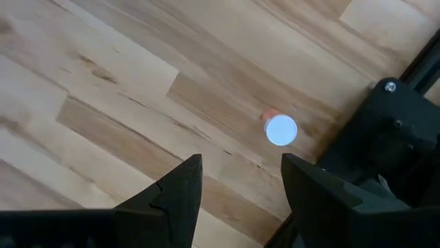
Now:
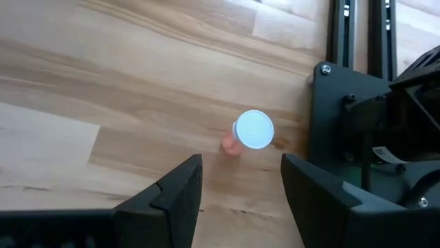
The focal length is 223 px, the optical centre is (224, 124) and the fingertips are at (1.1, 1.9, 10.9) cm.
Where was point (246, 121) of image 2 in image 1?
[276, 124]
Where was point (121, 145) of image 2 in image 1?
[190, 90]
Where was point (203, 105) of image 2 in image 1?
[262, 78]
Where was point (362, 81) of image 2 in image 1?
[425, 113]
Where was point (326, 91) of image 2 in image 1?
[377, 107]
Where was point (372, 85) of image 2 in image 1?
[433, 122]
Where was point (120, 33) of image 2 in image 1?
out of view
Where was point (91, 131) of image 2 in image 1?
[172, 73]
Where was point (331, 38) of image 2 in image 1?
[430, 47]
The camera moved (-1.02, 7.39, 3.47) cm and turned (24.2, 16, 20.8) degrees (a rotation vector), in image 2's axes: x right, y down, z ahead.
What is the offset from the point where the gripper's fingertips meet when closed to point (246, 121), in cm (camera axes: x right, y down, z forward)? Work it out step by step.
In image 1: (276, 124)
Lens distortion: small
Without the rotation = (276, 124) rotated by (-24.2, -16, -20.8) degrees = (229, 212)
Disparity in y = 212 - 121 = 91 px
Pixels from centre = 212 - 124 = 88 px
Depth = (focal length * move down - pixels from centre * move ahead) / disparity = (223 * 7.39 - 88 * 3.47) / 91 = (1647.97 - 305.36) / 91 = 1342.61 / 91 = 14.8 cm
Right of the camera = (x - centre x) * depth / focal length = (246 - 224) * 14.8 / 223 = 1.5 cm
Down from the camera = (y - centre y) * depth / focal length = (121 - 124) * 14.8 / 223 = -0.2 cm
Offset = (right, down, depth) - fingertips = (1.5, -0.2, 14.8) - (1.1, 1.9, 10.9) = (0.4, -2.1, 3.9) cm
Between the fingers? no
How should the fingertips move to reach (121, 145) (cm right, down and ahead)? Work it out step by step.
In image 1: (190, 90)
Lens distortion: small
Without the rotation = (190, 90) rotated by (-24.2, -16, -20.8) degrees = (126, 215)
Disparity in y = 215 - 145 = 70 px
Pixels from centre = 215 - 124 = 91 px
Depth = (focal length * move down - pixels from centre * move ahead) / disparity = (223 * 7.39 - 91 * 3.47) / 70 = (1647.97 - 315.77) / 70 = 1332.2 / 70 = 19.0 cm
Right of the camera = (x - centre x) * depth / focal length = (121 - 224) * 19.0 / 223 = -8.8 cm
Down from the camera = (y - centre y) * depth / focal length = (145 - 124) * 19.0 / 223 = 1.8 cm
Offset = (right, down, depth) - fingertips = (-8.8, 1.8, 19.0) - (1.1, 1.9, 10.9) = (-9.9, -0.1, 8.1) cm
Between the fingers? no
